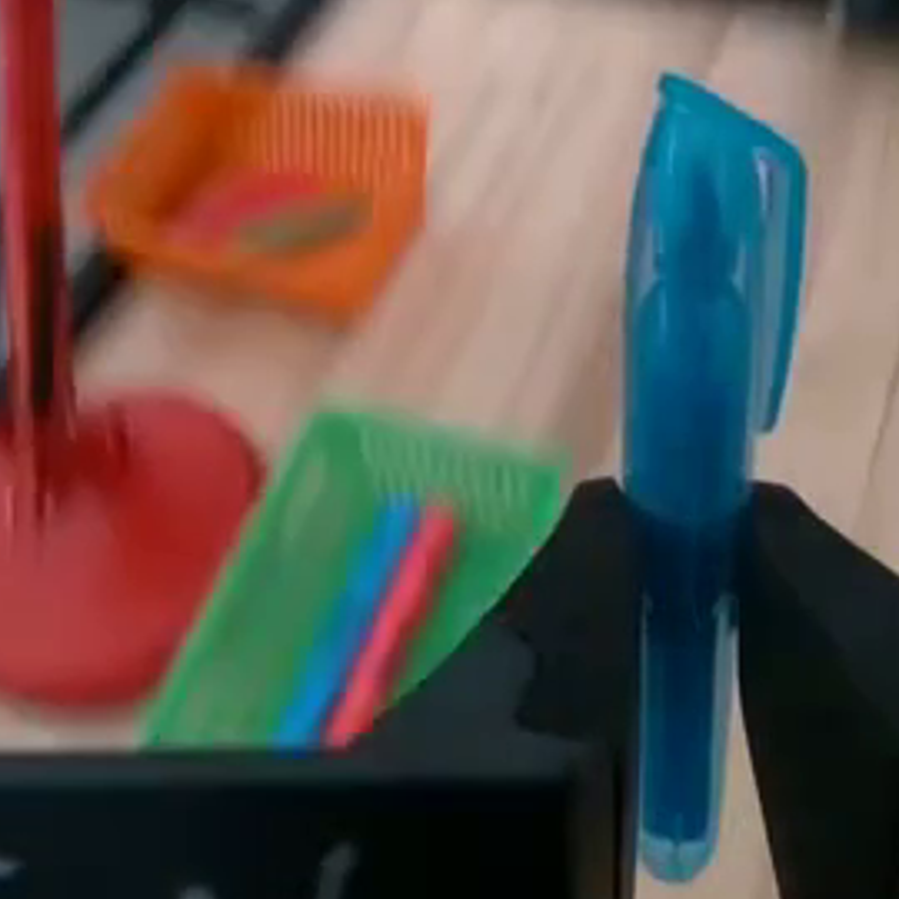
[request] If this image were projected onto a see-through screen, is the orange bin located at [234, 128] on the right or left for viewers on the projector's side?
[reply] left
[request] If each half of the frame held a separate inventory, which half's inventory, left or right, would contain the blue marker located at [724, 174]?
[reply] right
